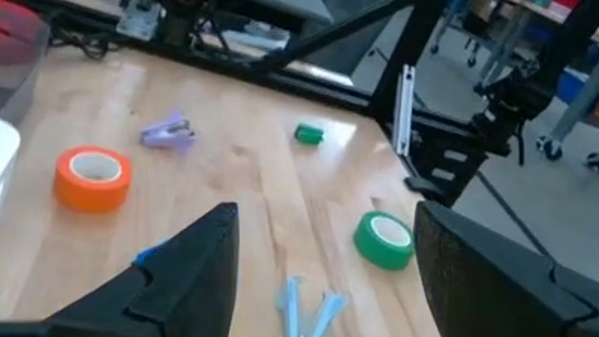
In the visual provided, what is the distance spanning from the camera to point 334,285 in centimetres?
44.0

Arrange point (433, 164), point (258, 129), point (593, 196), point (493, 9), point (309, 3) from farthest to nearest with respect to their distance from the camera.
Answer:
point (493, 9)
point (593, 196)
point (309, 3)
point (433, 164)
point (258, 129)

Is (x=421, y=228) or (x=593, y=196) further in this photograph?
(x=593, y=196)

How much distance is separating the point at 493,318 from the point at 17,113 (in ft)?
1.516

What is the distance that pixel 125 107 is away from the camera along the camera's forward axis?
55.4cm

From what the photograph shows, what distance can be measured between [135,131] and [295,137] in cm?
22.1

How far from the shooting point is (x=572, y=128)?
12.921 ft

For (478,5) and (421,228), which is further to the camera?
(478,5)

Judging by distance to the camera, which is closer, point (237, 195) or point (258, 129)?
point (237, 195)

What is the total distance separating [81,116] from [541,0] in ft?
15.401

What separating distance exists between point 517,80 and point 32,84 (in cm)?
75.5

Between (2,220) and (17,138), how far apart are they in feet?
0.262

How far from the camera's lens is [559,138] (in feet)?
12.837

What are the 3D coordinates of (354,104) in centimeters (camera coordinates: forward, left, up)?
(81.5, -9.1, 10.9)

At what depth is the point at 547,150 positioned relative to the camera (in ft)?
12.777

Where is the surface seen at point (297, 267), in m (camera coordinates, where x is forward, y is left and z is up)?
(0.440, 0.003, -0.087)

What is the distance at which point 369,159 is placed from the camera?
687 millimetres

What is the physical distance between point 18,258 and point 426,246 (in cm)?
32.4

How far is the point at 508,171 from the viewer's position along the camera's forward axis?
10.861 feet

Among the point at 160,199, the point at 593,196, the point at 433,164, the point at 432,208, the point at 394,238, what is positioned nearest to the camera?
the point at 432,208

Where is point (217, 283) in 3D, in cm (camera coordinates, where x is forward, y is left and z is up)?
(8.5, 1.4, -2.0)

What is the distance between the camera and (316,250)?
0.469 metres

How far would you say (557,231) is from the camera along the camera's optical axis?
2.795 metres
